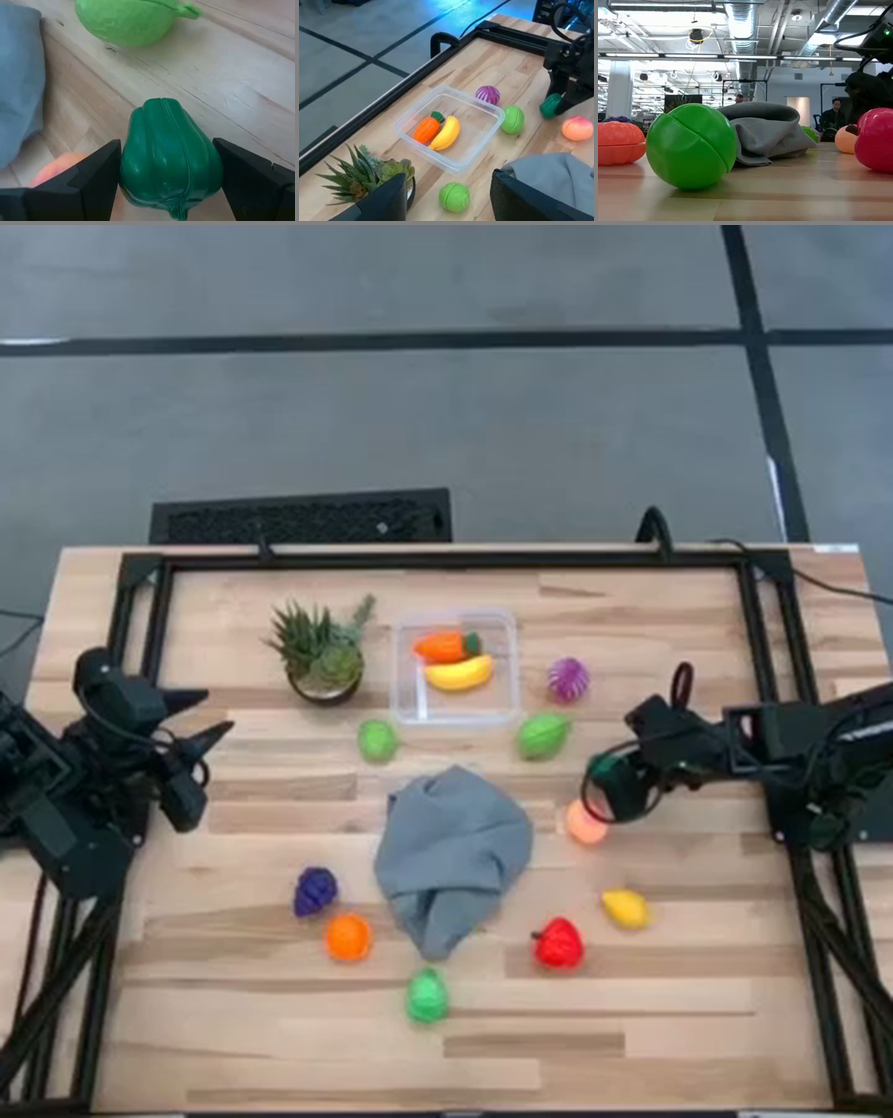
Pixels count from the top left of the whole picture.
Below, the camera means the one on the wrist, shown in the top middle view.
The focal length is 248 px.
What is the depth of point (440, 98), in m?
0.625
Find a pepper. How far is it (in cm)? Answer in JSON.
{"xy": [550, 106], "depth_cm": 52.6}
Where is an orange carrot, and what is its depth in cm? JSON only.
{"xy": [427, 127], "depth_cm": 51.0}
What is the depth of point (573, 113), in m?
0.555
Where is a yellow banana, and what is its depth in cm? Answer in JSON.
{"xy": [445, 132], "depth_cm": 50.3}
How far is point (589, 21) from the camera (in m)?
0.422
